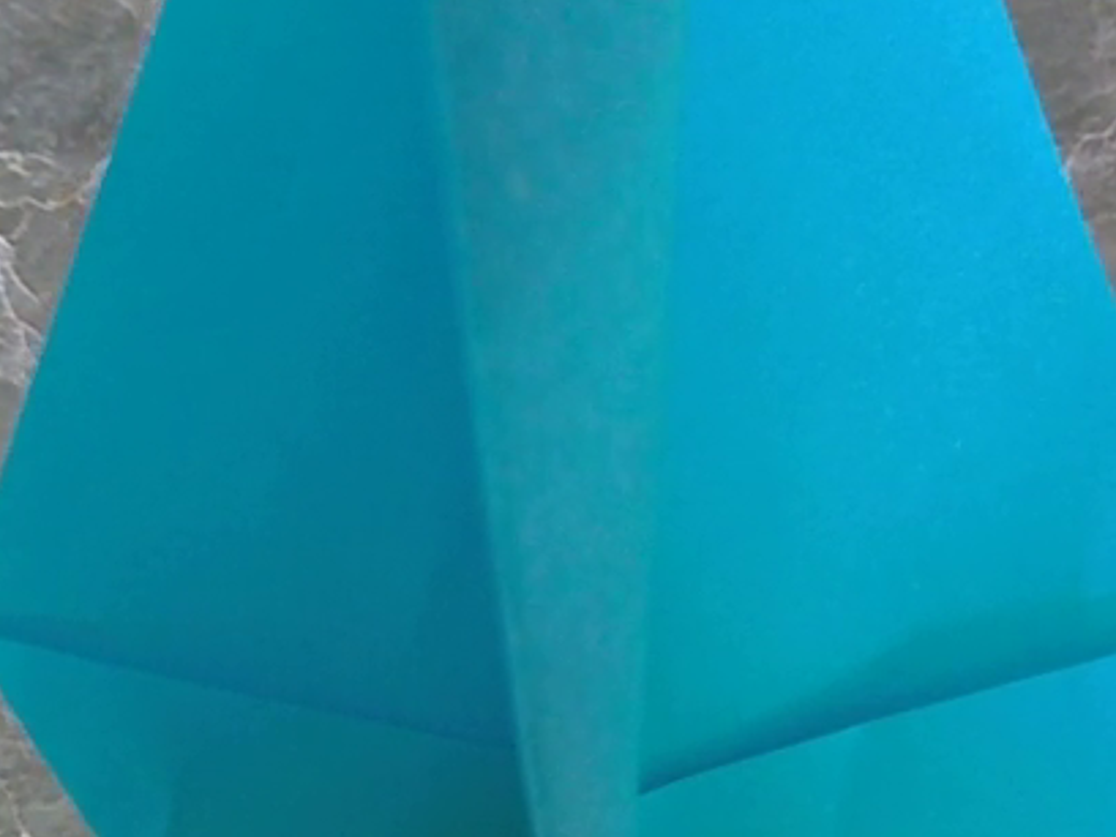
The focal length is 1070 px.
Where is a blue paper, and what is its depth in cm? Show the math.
Location: (593, 473)
Edge pixels: (18, 710), (1103, 279)
Size in the image = √((1103 − 18)² + (710 − 279)²) = 1167 px
Actual size ≈ 10.0 cm
Distance = focal length × actual size / size in the image = 1070 × 10.0 / 1167 = 9.2 cm
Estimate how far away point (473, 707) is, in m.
0.09
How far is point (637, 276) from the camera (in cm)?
8.7
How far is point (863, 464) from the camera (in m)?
0.09
